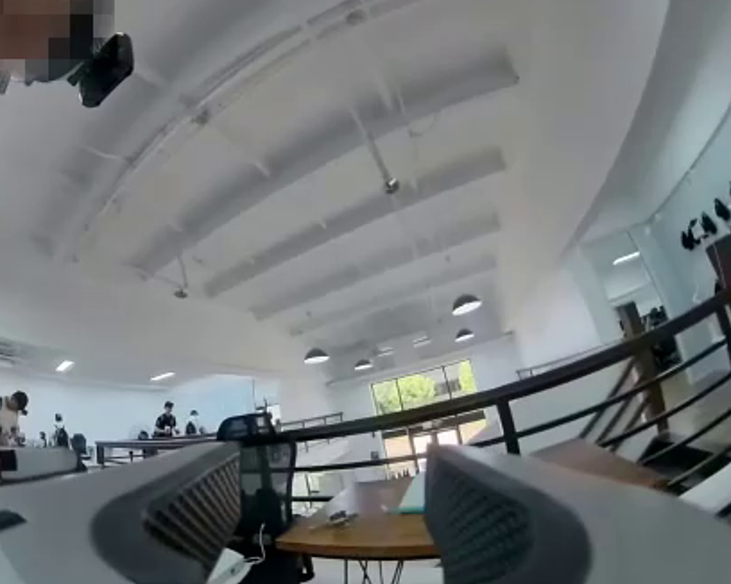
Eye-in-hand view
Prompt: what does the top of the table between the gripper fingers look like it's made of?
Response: it looks like it's made of brown wood.

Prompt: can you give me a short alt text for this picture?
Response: a wide-angle view from between two gripper fingers, looking up at a bright white room with ceiling beams, hanging lamps and a dark railing.

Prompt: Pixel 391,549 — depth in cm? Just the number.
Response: 49

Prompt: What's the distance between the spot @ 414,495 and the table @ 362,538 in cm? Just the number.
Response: 25

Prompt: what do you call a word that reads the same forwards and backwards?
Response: a palindrome

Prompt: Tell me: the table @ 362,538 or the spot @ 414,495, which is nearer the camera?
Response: table

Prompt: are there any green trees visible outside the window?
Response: yes, there are

